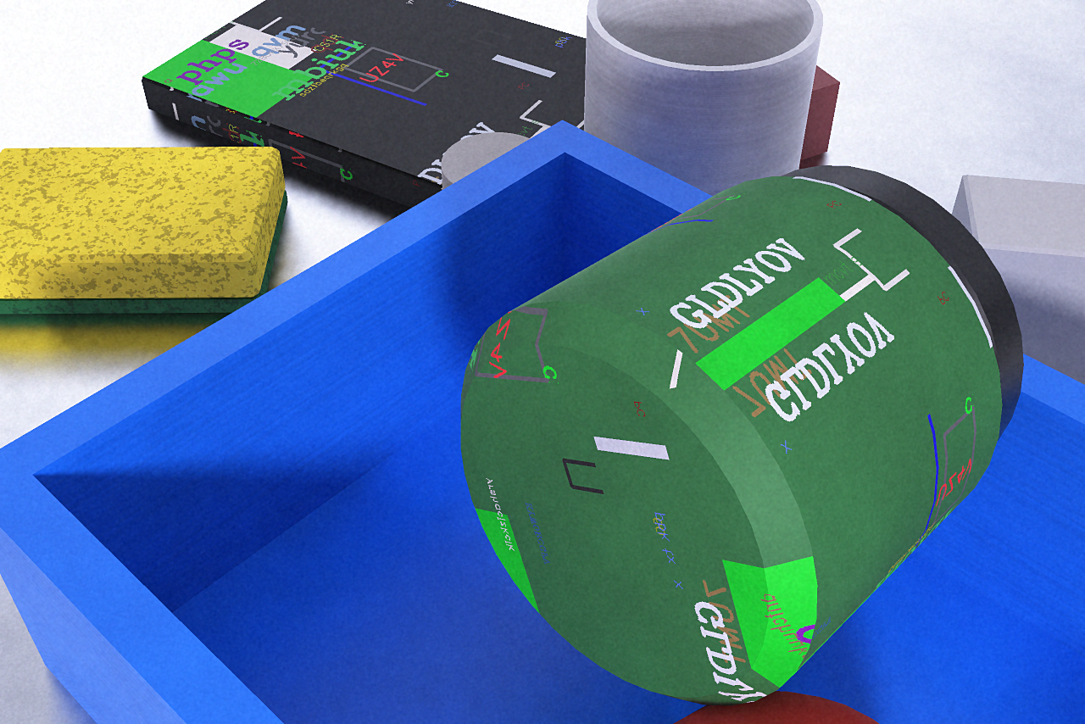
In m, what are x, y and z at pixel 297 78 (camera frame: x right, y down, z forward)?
(-0.102, -0.118, 0.514)

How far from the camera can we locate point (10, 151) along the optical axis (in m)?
0.457

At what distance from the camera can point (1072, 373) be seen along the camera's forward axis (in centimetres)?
39.2

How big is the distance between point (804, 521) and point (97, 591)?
143 mm

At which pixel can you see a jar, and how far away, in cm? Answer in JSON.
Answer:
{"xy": [740, 426], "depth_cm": 20.8}

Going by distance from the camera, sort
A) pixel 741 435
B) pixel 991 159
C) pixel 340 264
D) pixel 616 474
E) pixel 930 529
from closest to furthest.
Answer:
pixel 741 435 < pixel 616 474 < pixel 930 529 < pixel 340 264 < pixel 991 159

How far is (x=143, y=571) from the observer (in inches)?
12.55

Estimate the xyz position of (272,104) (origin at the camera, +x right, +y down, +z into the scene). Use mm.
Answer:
(-109, -104, 500)

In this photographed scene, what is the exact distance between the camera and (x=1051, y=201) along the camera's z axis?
0.380 metres

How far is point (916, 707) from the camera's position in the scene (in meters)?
0.314

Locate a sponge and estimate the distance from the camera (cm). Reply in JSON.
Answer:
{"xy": [138, 228], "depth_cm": 42.3}

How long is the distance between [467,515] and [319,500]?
1.71 inches

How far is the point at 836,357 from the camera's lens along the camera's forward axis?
8.80 inches

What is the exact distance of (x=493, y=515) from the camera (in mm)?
264

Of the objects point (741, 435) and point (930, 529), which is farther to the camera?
point (930, 529)

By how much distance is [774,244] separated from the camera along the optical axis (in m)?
0.240

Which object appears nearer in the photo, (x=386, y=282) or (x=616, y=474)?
(x=616, y=474)

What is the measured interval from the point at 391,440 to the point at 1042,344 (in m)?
0.204

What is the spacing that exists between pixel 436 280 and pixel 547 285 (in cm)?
5.5
